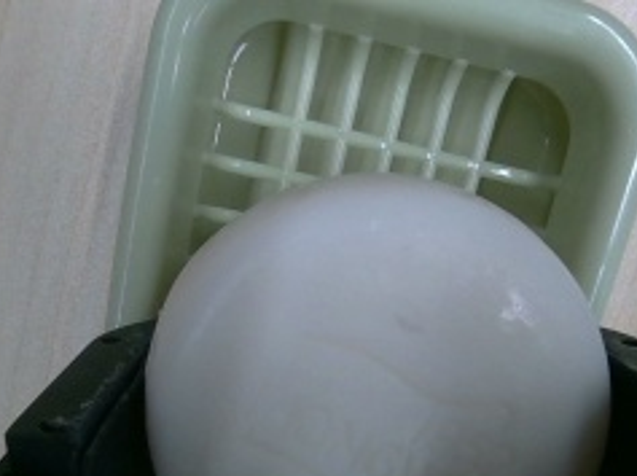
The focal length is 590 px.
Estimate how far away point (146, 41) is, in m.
0.120
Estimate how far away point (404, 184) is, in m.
0.075
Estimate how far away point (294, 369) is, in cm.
7.1
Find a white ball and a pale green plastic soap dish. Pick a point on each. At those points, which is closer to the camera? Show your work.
White ball: pixel (377, 369), depth ~ 7.0 cm
Pale green plastic soap dish: pixel (479, 95), depth ~ 10.5 cm
Compare the depths: 7.0 < 10.5
Closer to the camera: white ball
